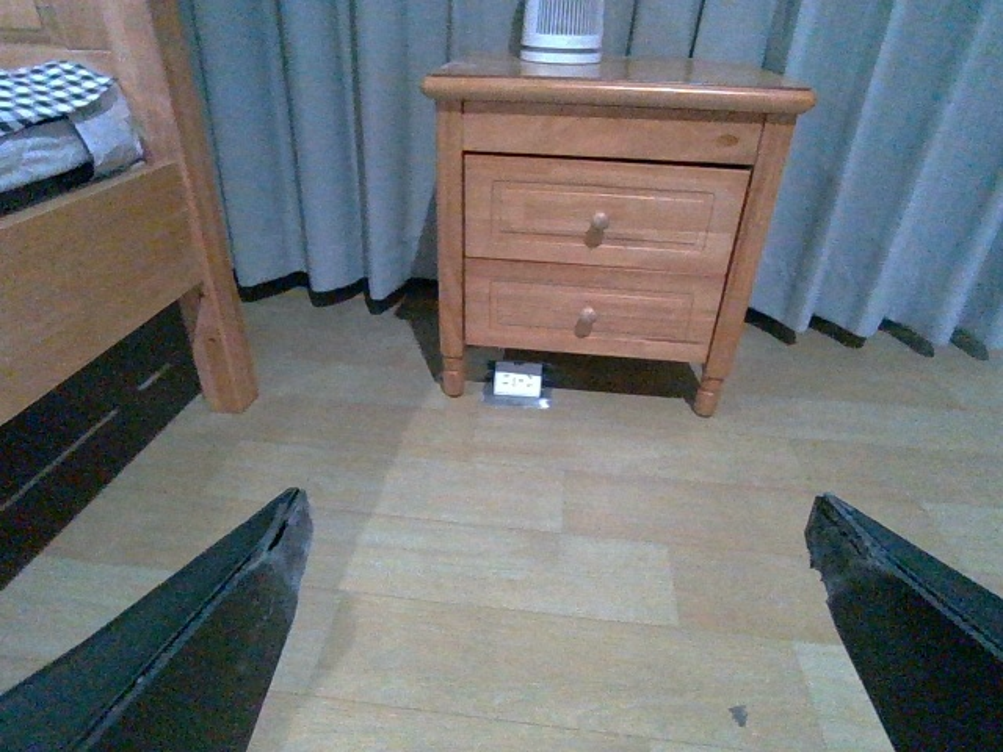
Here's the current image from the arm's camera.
Operator: Tell me the distance from the viewpoint to the nightstand.
A. 676 centimetres
B. 82 centimetres
C. 166 centimetres
D. 335 centimetres
Robot: B
Operator: To pick up the drawer near (660, 218), how wide is it across?
A. 25 centimetres
B. 46 centimetres
C. 14 centimetres
D. 7 centimetres
Robot: C
Operator: Work out how far the drawer near (660, 218) is from the camera's viewpoint.
A. 136 centimetres
B. 83 centimetres
C. 223 centimetres
D. 366 centimetres
Robot: B
